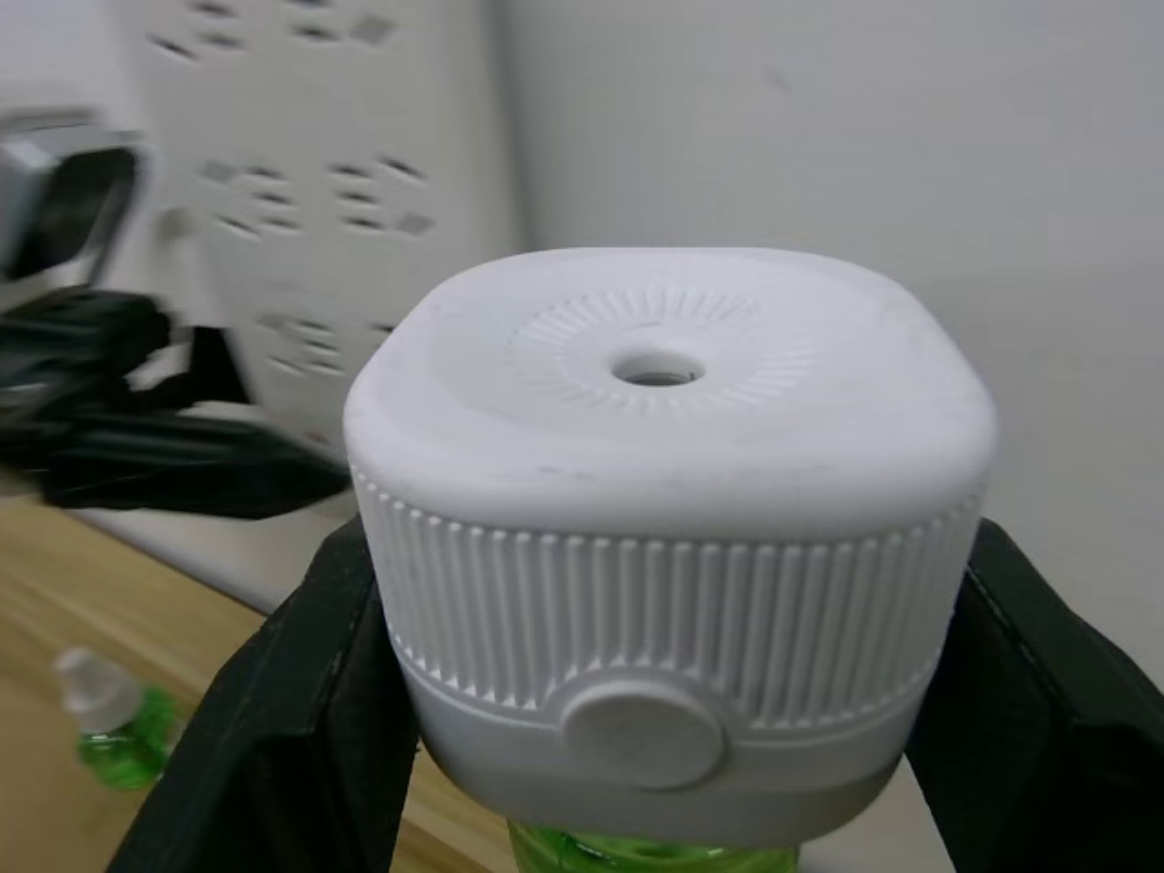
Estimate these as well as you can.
width (the mosquito repellent heater): 52 millimetres
the mosquito repellent heater depth value: 54 millimetres
